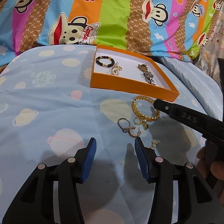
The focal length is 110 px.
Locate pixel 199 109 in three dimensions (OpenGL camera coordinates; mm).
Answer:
(303, 10, -278)

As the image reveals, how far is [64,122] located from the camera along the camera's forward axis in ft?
0.444

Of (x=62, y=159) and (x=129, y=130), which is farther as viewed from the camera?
(x=129, y=130)

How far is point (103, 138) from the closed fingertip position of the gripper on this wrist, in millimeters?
16

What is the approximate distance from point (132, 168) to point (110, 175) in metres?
0.030

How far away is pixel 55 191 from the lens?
78 mm

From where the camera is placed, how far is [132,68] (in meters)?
0.301

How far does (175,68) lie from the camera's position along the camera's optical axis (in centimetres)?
41.0

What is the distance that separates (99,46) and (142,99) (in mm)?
241

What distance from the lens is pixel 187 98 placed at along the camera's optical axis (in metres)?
0.292

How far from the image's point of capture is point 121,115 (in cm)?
16.9

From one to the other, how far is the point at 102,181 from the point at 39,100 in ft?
0.494

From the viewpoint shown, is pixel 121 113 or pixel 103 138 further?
pixel 121 113

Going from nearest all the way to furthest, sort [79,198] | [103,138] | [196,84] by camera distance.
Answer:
[79,198], [103,138], [196,84]

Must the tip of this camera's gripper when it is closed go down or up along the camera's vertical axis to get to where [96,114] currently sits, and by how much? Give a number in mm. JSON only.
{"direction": "up", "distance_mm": 31}

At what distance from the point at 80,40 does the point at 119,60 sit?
0.688ft

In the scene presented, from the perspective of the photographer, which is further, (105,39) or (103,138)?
(105,39)

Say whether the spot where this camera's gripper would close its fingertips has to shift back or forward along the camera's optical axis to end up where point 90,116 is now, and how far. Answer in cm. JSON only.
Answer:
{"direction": "forward", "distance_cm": 2.2}

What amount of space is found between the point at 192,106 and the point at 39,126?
39.3 cm

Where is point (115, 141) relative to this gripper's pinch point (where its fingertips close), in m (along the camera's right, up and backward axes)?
(0.001, -0.004, -0.008)

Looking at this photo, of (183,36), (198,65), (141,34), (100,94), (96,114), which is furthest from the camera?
(198,65)

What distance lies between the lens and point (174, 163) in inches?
5.26

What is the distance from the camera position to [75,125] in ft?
0.452

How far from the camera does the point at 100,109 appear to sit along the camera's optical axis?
0.165 meters

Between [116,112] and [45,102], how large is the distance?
0.118 m

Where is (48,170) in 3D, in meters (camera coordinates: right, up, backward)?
(-0.051, -0.047, -0.065)

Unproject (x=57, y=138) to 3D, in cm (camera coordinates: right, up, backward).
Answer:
(-6.8, -3.3, -11.8)
